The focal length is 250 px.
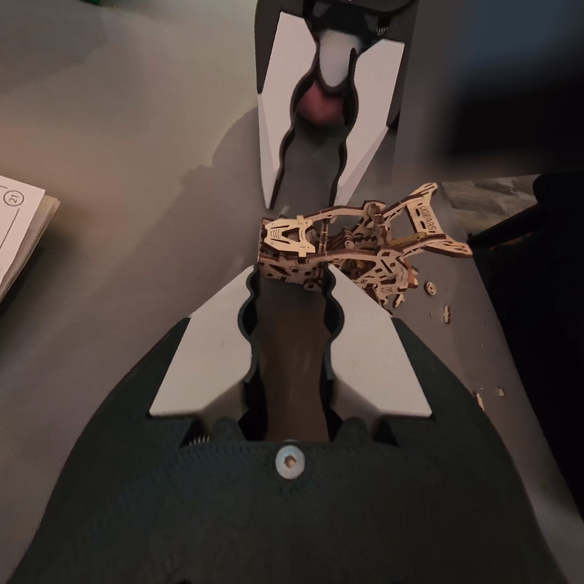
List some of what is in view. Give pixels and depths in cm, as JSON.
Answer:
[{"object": "grey table", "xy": [126, 126], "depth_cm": 15.3}, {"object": "wooden model", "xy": [341, 249], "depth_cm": 13.5}]

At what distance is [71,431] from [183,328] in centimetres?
7.1

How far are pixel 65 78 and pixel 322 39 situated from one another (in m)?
0.157

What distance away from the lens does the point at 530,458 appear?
0.787 feet

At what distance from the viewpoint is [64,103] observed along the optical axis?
0.140 m

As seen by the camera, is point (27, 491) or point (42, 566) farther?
point (27, 491)

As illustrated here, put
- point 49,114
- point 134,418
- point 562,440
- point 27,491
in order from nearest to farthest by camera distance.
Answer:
point 134,418 < point 27,491 < point 49,114 < point 562,440

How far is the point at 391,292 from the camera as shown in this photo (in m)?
0.161

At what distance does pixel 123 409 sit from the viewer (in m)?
0.062

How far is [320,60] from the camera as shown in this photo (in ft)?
0.539

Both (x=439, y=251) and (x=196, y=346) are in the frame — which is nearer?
(x=196, y=346)

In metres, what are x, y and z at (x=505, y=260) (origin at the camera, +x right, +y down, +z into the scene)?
(0.298, -0.045, 0.343)

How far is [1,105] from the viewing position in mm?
125

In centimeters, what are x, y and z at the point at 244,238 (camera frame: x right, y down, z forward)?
(-3.3, -3.7, 16.8)

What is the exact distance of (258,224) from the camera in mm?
176

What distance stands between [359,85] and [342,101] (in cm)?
5.3

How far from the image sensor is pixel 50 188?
124 mm

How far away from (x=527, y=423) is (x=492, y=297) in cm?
14.6
